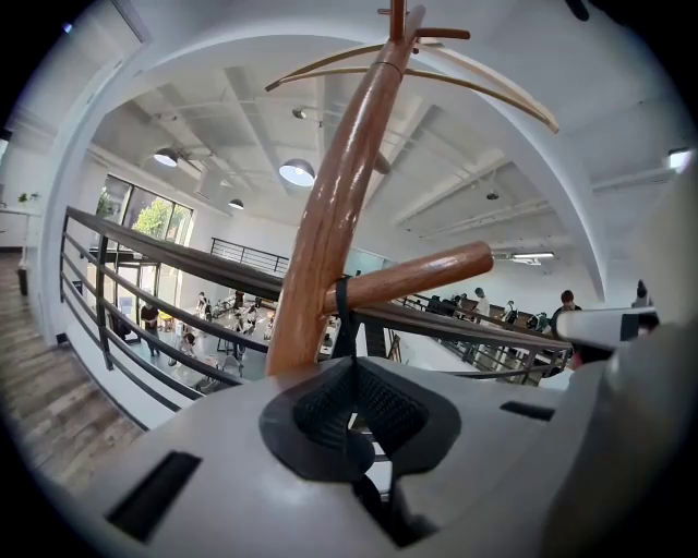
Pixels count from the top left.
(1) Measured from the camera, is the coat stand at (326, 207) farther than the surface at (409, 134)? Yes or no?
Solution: No
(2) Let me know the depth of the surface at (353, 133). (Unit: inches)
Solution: Close to 3.8 inches.
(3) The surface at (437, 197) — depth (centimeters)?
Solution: The camera is 356.1 centimeters from the surface at (437, 197).
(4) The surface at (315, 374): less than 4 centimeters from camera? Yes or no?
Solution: No
